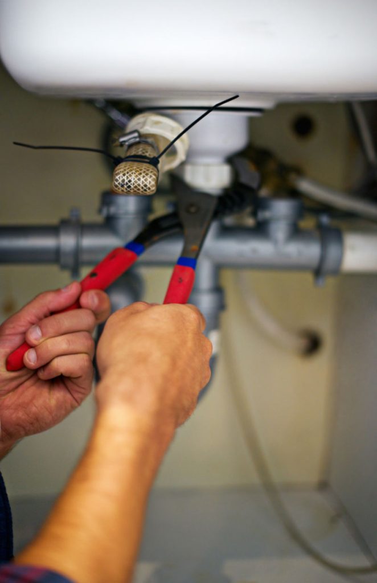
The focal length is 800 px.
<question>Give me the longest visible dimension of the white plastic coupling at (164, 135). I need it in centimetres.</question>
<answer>5.0 centimeters</answer>
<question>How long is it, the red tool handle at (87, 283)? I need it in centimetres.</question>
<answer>13.3 centimeters</answer>
